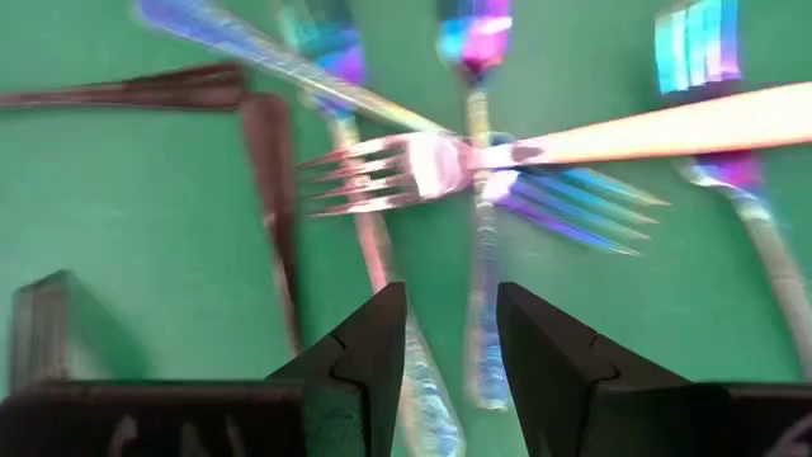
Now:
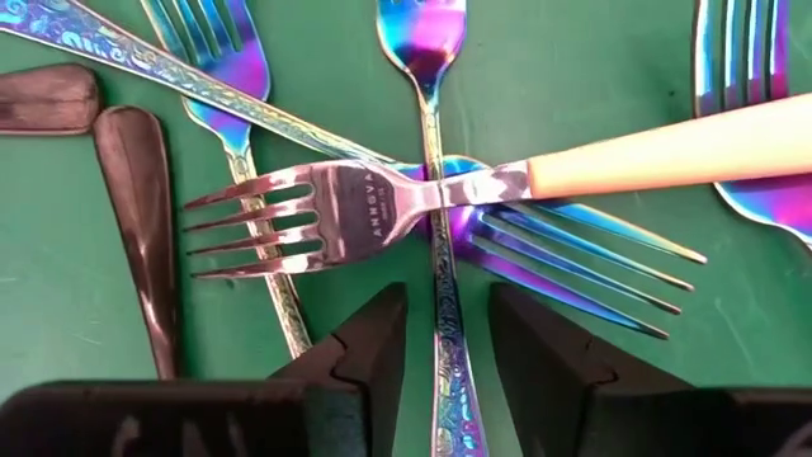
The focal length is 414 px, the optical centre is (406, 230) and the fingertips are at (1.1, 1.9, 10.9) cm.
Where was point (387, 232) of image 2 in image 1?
[448, 184]
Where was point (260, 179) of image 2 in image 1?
[359, 145]
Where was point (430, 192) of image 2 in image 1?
[480, 156]
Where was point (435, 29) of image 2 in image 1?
[486, 36]
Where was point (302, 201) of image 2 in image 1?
[388, 160]
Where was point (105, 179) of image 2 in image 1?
[245, 145]
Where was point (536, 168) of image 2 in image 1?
[554, 141]
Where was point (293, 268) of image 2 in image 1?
[380, 206]
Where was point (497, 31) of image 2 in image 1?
[528, 41]
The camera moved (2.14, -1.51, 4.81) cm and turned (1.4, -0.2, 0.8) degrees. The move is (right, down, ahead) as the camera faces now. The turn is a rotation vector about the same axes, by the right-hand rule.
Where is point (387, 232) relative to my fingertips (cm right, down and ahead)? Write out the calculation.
Match in image 1: (448, 184)
Lens distortion: small
Without the rotation = (448, 184) rotated by (-1.4, 0.2, -0.8) degrees = (449, 194)
Shift in x = 449 − 387 = 62 px
Pixels from centre = 449 − 406 = 43 px
Depth = (focal length × move right − pixels from centre × move ahead) ÷ shift = (414 × 2.14 − 43 × 4.81) ÷ 62 = (885.96 − 206.83) ÷ 62 = 679.13 ÷ 62 = 11.0 cm
Right of the camera = (x − centre x) × depth ÷ focal length = (387 − 406) × 11.0 ÷ 414 = -0.5 cm
Down from the camera = (y − centre y) × depth ÷ focal length = (232 − 230) × 11.0 ÷ 414 = 0.1 cm
From the fingertips = (right, down, depth) − fingertips = (-0.5, 0.1, 11.0) − (1.1, 1.9, 10.9) = (-1.6, -1.8, 0.1) cm
Between the fingers? maybe
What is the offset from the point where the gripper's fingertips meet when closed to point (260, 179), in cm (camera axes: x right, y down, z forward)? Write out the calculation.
Match in image 1: (359, 145)
Lens distortion: small
Without the rotation = (359, 145) rotated by (-1.4, 0.2, -0.8) degrees = (360, 156)
Shift in x = 360 − 260 = 100 px
Pixels from centre = 360 − 406 = -46 px
Depth = (focal length × move right − pixels from centre × move ahead) ÷ shift = (414 × 2.14 − (-46) × 4.81) ÷ 100 = (885.96 − (-221.26)) ÷ 100 = 1107.22 ÷ 100 = 11.1 cm
Right of the camera = (x − centre x) × depth ÷ focal length = (260 − 406) × 11.1 ÷ 414 = -3.9 cm
Down from the camera = (y − centre y) × depth ÷ focal length = (179 − 230) × 11.1 ÷ 414 = -1.4 cm
From the fingertips = (right, down, depth) − fingertips = (-3.9, -1.4, 11.1) − (1.1, 1.9, 10.9) = (-5.0, -3.3, 0.2) cm
Between the fingers? no
